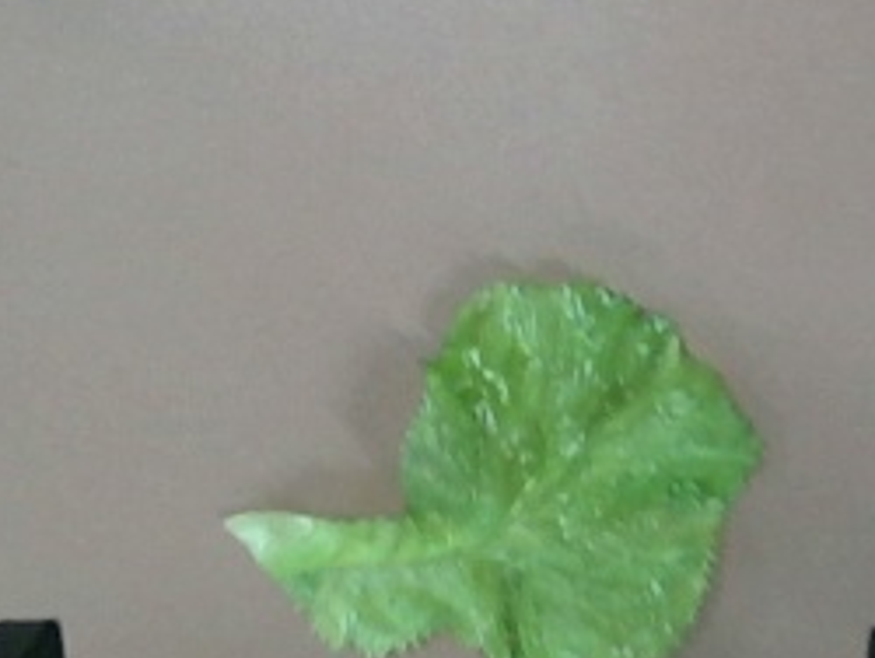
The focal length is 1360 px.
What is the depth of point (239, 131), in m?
0.443
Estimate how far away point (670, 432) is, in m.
0.423
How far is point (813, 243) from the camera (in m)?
0.438
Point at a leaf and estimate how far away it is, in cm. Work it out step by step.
Location: (575, 470)
Opposite edges: (373, 656), (700, 361)
Size in the image = sqrt((700 - 373)^2 + (656 - 361)^2) = 440 px
True size ≈ 14.5 cm
Depth = focal length * true size / size in the image = 1360 * 14.5 / 440 = 44.8 cm
